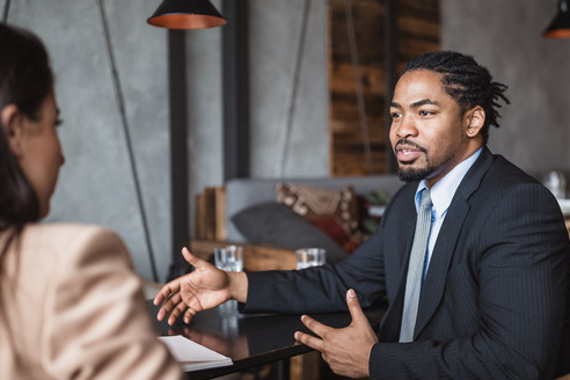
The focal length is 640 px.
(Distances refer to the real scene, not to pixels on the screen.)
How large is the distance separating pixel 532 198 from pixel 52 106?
1021 mm

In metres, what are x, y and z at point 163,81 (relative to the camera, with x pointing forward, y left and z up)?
(4.00, 0.76, 0.68)

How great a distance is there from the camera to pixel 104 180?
12.3 ft

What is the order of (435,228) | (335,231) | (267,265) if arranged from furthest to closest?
(335,231) → (267,265) → (435,228)

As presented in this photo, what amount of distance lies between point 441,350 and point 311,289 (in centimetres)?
48

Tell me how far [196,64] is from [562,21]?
10.0 feet

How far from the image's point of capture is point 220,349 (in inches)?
54.0

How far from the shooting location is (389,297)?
5.53ft

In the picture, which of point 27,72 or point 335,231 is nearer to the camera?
point 27,72

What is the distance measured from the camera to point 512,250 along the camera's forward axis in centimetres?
135

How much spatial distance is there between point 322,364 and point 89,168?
1710 millimetres

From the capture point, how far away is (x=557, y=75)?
25.5 feet

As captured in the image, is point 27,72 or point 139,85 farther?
point 139,85

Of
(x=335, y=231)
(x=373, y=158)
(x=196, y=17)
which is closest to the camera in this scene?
(x=196, y=17)

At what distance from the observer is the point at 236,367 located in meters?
1.27

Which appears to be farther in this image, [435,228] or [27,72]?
[435,228]

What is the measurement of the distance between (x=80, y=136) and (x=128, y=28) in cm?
73

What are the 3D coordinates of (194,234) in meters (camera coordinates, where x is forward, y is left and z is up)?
(4.22, 0.60, -0.29)

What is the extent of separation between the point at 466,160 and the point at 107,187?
2.60 metres

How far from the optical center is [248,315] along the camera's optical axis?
170cm

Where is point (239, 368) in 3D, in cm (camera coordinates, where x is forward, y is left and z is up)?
(128, 9, -36)

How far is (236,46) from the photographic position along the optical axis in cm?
423

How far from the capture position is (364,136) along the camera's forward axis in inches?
206
